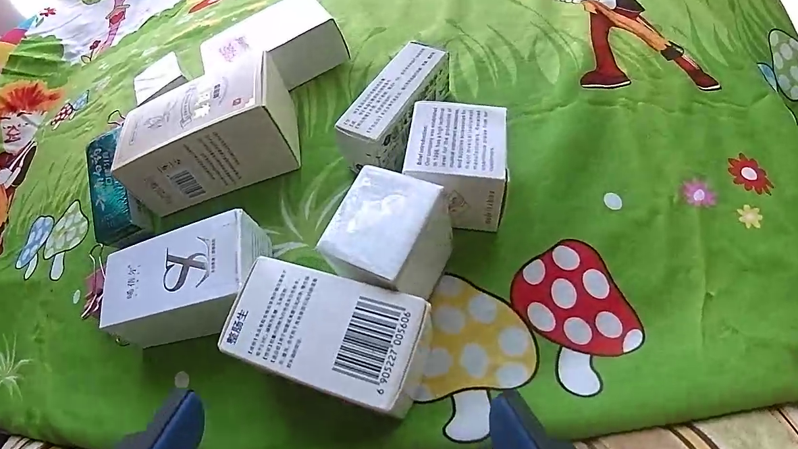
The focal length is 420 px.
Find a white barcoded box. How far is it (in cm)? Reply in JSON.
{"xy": [354, 341], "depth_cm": 13.4}
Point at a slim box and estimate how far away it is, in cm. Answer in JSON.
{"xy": [173, 286], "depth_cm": 17.0}
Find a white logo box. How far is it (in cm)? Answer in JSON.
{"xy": [219, 134], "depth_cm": 18.9}
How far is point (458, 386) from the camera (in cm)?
15.8
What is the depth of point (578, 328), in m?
0.15
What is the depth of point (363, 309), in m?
0.14
